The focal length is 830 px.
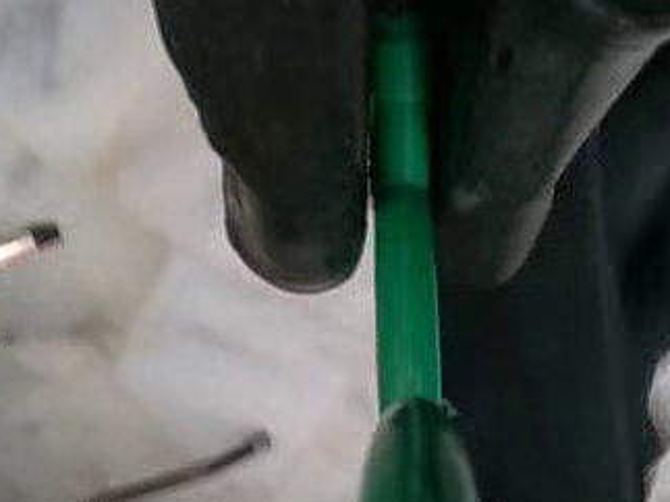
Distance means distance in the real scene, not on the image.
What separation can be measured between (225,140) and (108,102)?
0.894 meters

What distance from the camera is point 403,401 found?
6.8cm

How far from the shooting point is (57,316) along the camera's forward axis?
106.8 cm

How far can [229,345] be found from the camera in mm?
1034

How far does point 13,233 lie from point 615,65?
1.043 m

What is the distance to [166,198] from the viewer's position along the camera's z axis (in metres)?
0.958

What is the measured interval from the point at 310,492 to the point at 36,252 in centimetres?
48.8

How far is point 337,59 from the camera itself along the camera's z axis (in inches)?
2.44

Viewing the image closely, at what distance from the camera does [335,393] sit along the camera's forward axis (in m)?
1.034

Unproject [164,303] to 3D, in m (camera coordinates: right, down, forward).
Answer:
(-0.214, 0.068, 1.025)

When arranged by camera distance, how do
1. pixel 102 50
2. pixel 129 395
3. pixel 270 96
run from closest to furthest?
pixel 270 96 → pixel 102 50 → pixel 129 395

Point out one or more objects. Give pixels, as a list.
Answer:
- green hanger (403, 301)

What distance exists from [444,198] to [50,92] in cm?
92.6

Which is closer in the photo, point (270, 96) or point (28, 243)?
point (270, 96)

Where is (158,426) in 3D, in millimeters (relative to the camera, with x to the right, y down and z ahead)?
(-246, 245, 1123)

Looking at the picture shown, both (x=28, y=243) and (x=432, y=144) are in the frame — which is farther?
(x=28, y=243)

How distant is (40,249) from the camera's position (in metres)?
0.999

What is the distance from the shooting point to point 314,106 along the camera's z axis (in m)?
0.064
